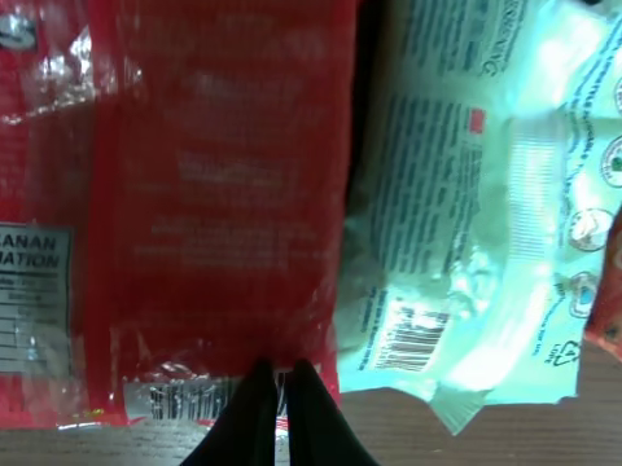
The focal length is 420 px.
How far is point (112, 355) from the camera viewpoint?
0.276ft

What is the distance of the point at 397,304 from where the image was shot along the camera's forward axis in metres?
0.105

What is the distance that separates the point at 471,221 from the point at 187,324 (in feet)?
0.221

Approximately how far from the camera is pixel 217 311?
0.087 m

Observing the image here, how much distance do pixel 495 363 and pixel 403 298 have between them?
0.107ft

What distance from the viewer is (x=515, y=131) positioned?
98mm

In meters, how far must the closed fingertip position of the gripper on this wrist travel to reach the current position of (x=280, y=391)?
0.003

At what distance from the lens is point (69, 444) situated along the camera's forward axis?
119 millimetres

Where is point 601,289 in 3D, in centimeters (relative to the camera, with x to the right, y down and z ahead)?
(9.0, 1.8, 13.8)

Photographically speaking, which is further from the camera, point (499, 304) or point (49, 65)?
point (499, 304)

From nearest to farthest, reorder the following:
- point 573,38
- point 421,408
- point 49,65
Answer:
point 49,65 < point 573,38 < point 421,408

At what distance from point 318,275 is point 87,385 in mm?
54

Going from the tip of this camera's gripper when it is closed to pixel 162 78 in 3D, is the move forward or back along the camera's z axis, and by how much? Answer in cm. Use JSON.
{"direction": "back", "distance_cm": 1.7}

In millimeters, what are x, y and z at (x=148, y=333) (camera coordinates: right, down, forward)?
(-34, 21, 85)

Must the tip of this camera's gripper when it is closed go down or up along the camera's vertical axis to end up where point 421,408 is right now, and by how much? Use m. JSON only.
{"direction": "down", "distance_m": 0.026}

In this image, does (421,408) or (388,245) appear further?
(421,408)

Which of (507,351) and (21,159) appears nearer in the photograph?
(21,159)

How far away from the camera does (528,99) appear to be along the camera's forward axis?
9.7cm

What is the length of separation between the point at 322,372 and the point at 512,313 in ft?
0.164

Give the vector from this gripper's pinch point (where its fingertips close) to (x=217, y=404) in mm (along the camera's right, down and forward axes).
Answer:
(-12, 4, -3)

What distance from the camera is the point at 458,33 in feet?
0.302

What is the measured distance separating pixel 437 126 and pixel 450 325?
1.92 inches

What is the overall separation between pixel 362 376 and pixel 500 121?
0.071 metres

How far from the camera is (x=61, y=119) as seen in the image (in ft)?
0.253

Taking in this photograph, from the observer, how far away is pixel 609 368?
0.527 ft

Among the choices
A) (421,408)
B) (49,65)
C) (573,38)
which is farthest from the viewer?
(421,408)

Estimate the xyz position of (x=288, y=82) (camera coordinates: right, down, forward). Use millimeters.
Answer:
(-5, -29, 81)
